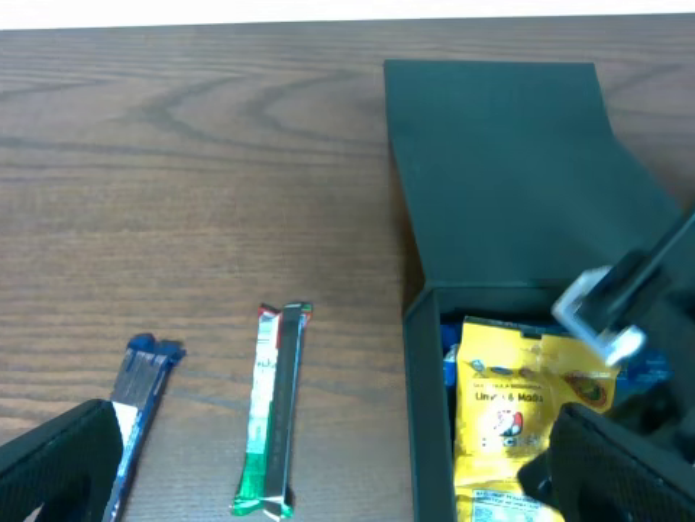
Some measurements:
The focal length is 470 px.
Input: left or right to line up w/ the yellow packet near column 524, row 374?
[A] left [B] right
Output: [B] right
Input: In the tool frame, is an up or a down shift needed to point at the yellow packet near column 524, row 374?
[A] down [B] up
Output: [A] down
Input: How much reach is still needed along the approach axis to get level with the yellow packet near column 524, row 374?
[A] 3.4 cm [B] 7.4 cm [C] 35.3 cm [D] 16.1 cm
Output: [D] 16.1 cm
